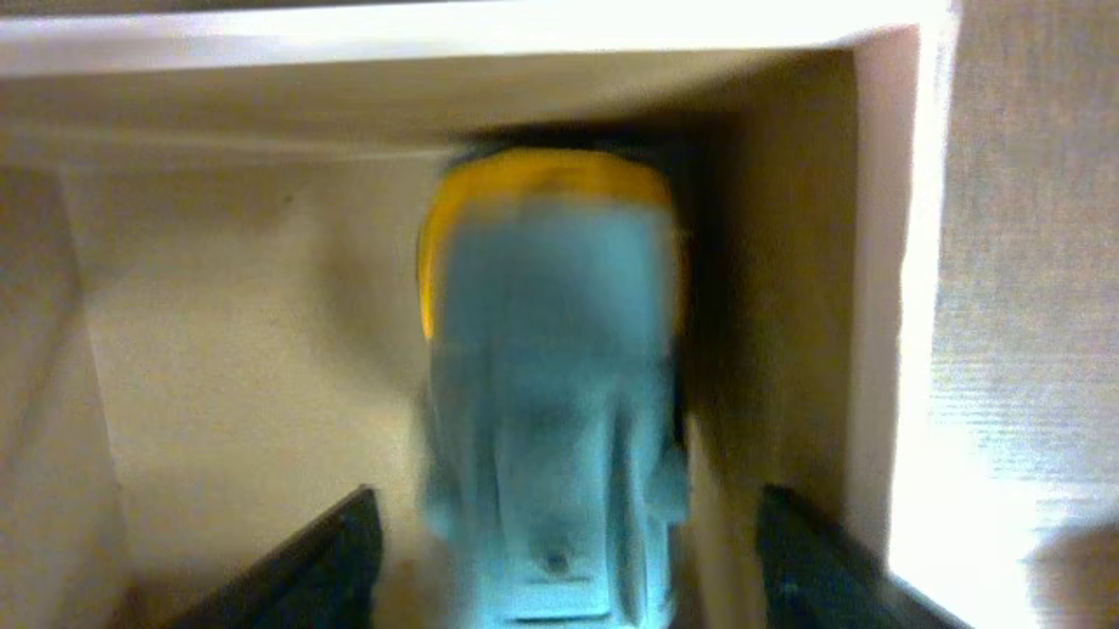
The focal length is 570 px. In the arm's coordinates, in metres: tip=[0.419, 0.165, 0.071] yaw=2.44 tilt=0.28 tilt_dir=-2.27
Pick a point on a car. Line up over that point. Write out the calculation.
Car: at (549, 238)
Where the gripper would land: (553, 492)
Gap right in the picture ≈ -0.001 m
Gap up in the picture ≈ 0.046 m
Picture right, in the arm's axes = (cos(yaw), sin(yaw)) = (cos(2.44), sin(2.44)) = (-0.764, 0.645)
Picture up, in the arm's axes = (-sin(yaw), cos(yaw)) = (-0.645, -0.764)
Move = gap right × picture right + gap up × picture up = -0.001 × (-0.764, 0.645) + 0.046 × (-0.645, -0.764) = (-0.029, -0.036) m
Goal = tip + move = (0.419, 0.165) + (-0.029, -0.036) = (0.390, 0.129) m
Distance to move = √((-0.029)² + (-0.036)²) = 0.046 m
Already lined up (within 0.02 m)? 0.046 ≥ 0.02, so no
